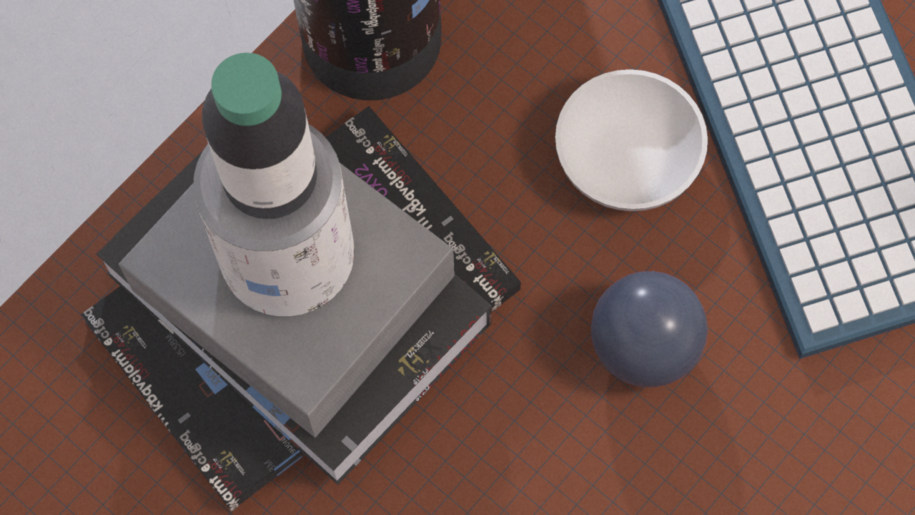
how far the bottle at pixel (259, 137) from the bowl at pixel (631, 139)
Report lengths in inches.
around 14.4 inches

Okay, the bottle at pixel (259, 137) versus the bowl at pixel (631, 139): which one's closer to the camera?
the bottle

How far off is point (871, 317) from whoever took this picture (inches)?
around 44.0 inches

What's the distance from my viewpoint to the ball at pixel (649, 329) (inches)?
around 41.9 inches

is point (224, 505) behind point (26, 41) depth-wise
no

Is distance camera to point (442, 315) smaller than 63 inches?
yes

